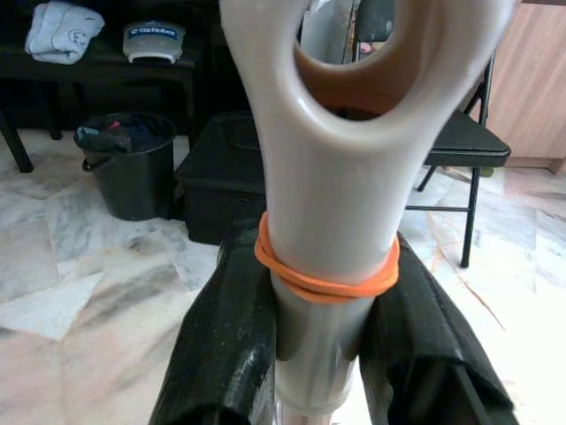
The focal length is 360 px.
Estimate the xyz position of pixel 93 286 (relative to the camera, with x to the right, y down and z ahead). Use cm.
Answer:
(-52.8, 20.8, 98.5)

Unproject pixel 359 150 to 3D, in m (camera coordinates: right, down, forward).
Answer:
(0.014, -0.011, 0.066)

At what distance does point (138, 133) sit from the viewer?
3.597ft

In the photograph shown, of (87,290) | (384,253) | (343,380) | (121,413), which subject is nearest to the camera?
(384,253)

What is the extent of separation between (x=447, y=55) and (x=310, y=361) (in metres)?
0.065

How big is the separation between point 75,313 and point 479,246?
49.70 inches

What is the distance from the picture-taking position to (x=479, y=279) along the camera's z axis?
1125 mm

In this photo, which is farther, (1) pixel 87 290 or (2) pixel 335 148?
(1) pixel 87 290

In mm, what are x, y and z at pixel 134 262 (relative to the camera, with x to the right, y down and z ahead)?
(-445, 153, 1062)

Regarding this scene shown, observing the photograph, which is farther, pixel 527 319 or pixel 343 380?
pixel 527 319

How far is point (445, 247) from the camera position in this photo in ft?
4.027

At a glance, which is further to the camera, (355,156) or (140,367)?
(140,367)

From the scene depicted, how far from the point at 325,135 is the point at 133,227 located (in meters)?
1.219

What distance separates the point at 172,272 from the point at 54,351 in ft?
1.090

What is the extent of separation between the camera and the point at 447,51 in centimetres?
6.0

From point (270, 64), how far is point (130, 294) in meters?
1.039

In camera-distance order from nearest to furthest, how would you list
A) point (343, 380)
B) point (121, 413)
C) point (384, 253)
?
1. point (384, 253)
2. point (343, 380)
3. point (121, 413)

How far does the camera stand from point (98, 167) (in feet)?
3.475

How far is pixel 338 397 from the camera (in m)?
0.092

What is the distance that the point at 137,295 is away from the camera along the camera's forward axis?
3.203ft

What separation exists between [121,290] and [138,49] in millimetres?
709

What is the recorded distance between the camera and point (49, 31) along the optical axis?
1.047 m

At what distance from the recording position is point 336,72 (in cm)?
7.4
